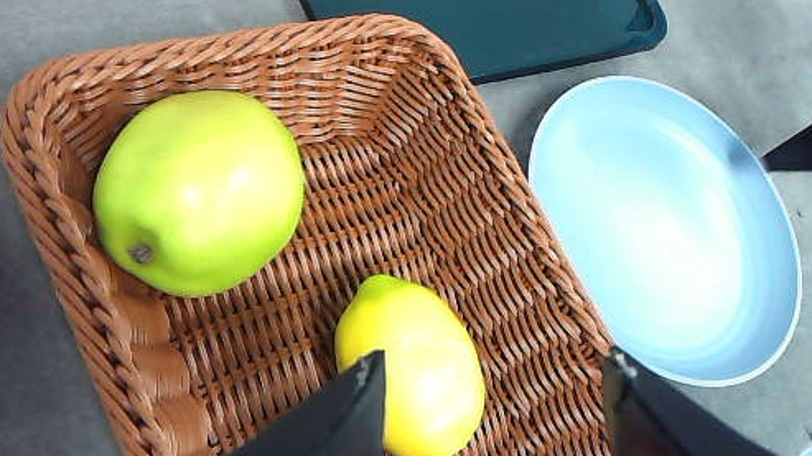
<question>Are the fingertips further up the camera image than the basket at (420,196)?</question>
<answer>no</answer>
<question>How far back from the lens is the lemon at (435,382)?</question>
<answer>0.294 metres</answer>
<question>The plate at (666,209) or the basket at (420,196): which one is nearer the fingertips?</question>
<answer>the basket</answer>
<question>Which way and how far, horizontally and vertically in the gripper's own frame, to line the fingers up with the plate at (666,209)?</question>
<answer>0.111 metres to the right, 0.092 metres down</answer>
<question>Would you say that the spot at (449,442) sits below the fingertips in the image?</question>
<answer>yes</answer>
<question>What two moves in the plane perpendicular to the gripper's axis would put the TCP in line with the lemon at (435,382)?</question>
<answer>0.024 metres to the left, 0.090 metres down</answer>
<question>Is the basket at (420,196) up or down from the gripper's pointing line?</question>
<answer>down</answer>
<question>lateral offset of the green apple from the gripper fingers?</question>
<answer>0.106 metres to the left</answer>
